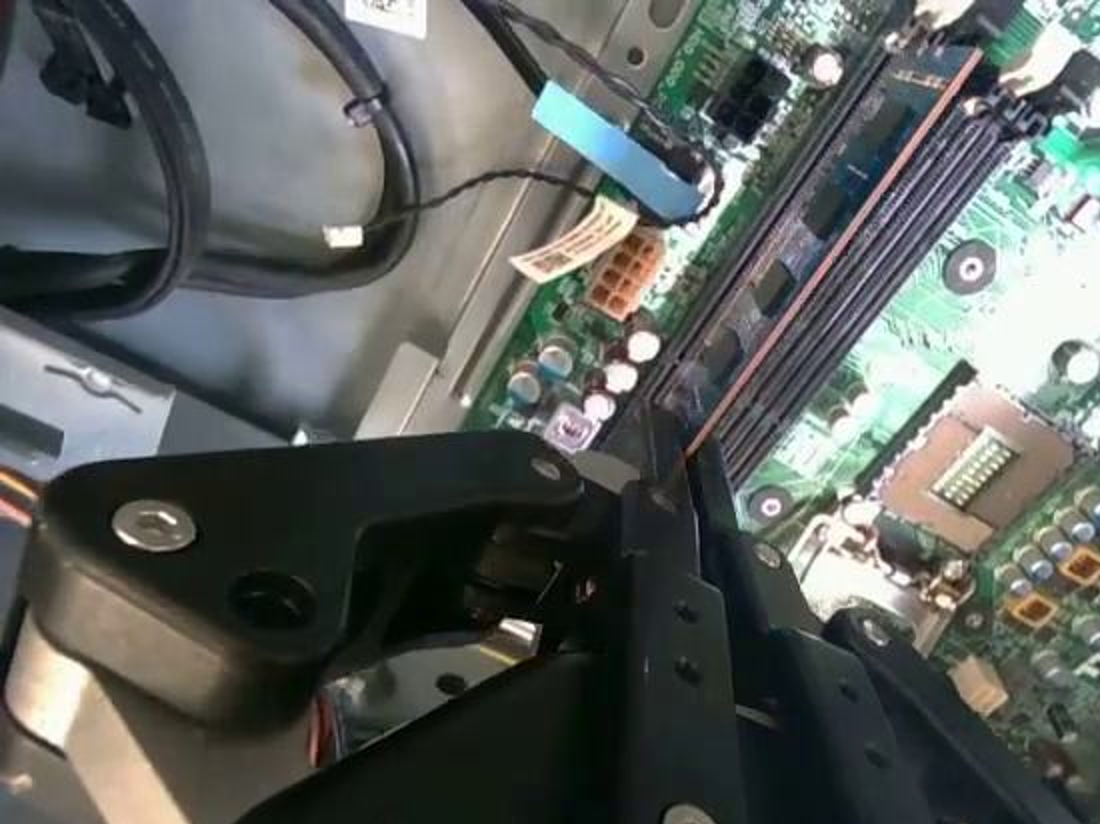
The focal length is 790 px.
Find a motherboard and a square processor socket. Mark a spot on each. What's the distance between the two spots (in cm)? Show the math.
Motherboard: at (967, 319), depth ≈ 18.2 cm
Square processor socket: at (981, 465), depth ≈ 20.2 cm
Offset in the image plane ≈ 3.5 cm
Depth offset = 20.2 − 18.2 = 2.0 cm
Distance = √(offset in the image plane² + depth offset²) = √(3.5² + 2.0²) = 4.0 cm
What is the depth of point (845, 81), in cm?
15.4
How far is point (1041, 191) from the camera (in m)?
0.168
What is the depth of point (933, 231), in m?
0.167
